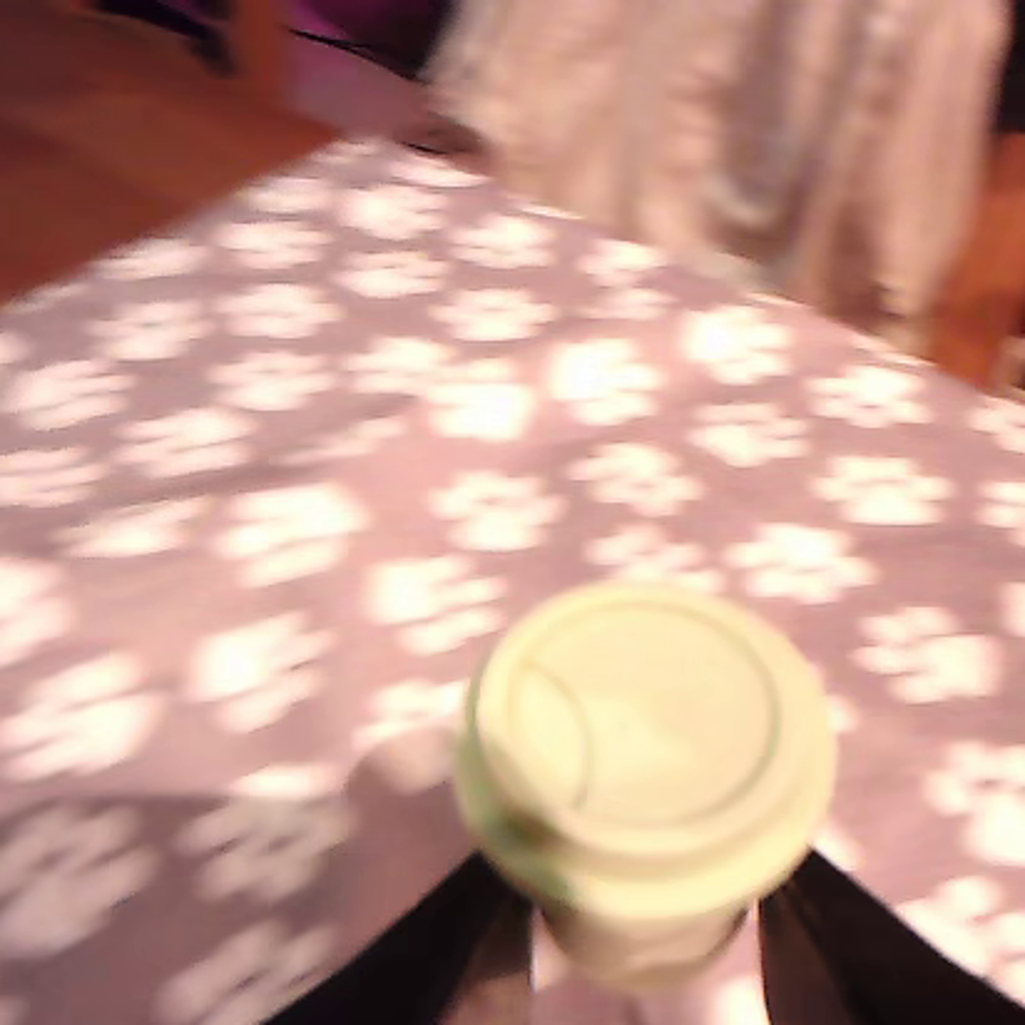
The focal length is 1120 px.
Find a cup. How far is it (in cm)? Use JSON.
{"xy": [648, 844], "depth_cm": 9.1}
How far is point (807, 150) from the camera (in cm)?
49.4
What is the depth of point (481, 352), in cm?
36.8
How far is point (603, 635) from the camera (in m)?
0.106
